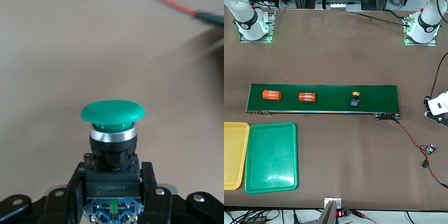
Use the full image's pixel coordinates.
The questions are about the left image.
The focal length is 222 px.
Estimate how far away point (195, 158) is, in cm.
28.1
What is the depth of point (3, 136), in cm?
25.0
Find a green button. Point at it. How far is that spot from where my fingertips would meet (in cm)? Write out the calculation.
Where the fingertips would meet: pixel (115, 174), depth ~ 16.4 cm
Green button: pixel (112, 113), depth ~ 12.9 cm
Forward = object depth - fingertip depth = 12.9 - 16.4 = -3.5 cm
Right of the fingertips ~ 0.0 cm
Down from the fingertips ~ -4.9 cm
Distance = sqrt(forward**2 + right**2 + down**2) = sqrt((-3.5)**2 + 0.0**2 + (-4.9)**2) = 6.0 cm
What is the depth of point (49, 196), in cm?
11.3
